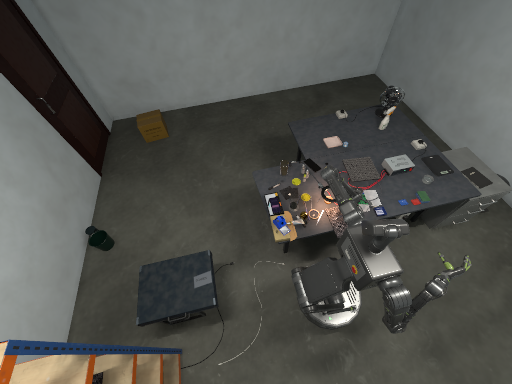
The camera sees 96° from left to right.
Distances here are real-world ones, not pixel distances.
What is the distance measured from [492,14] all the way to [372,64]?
5.946 feet

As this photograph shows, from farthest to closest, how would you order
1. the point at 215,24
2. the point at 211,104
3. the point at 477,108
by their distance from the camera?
the point at 211,104, the point at 215,24, the point at 477,108

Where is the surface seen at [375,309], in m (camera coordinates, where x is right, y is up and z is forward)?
(1.069, -1.051, 2.072)

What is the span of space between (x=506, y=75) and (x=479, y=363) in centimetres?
271.6

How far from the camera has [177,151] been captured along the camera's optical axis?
10.996ft

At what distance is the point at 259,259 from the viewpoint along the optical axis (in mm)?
2385

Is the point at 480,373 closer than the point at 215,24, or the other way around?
the point at 480,373

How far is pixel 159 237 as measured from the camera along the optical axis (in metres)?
2.586

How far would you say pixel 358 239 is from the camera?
46.54 inches

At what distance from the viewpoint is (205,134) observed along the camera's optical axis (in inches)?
139.02

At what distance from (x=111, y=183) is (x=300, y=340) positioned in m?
2.892

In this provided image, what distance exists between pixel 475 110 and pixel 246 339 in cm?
354.3

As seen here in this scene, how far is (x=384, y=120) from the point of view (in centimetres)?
222.9

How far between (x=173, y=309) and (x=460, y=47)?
4078 mm

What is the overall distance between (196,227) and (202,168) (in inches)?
34.77

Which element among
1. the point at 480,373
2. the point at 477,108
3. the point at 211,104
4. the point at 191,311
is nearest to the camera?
the point at 191,311

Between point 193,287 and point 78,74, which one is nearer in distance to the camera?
point 193,287

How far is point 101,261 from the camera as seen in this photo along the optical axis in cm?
246.1

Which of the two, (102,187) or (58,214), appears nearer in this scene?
(58,214)

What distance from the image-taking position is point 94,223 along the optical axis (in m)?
2.733

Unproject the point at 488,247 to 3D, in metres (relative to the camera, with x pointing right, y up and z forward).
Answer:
(2.343, -0.559, 2.334)

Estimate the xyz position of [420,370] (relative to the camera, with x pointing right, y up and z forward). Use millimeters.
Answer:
(1289, -1399, 1816)

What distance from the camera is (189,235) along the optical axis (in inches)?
101.60
